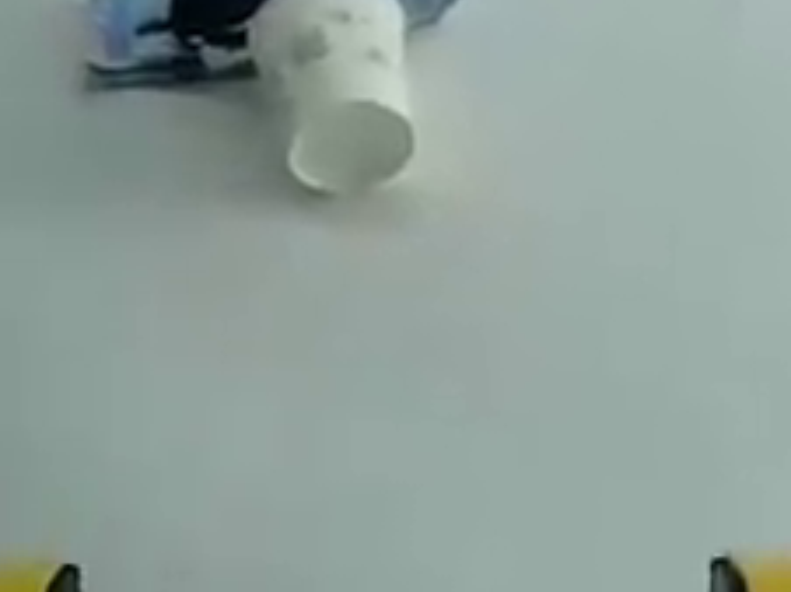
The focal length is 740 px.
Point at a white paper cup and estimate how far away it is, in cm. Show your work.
Location: (327, 33)
Edge pixels: (278, 98), (404, 67)
Size in pixels = √((404 − 278)² + (98 − 67)²) = 130 px
True size ≈ 5.2 cm
Depth = focal length × true size ÷ size in pixels = 740 × 5.2 ÷ 130 = 29.6 cm
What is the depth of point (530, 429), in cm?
24.0
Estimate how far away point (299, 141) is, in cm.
29.0
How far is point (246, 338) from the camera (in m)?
0.264
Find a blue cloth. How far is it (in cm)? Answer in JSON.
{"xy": [134, 57], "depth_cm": 36.9}
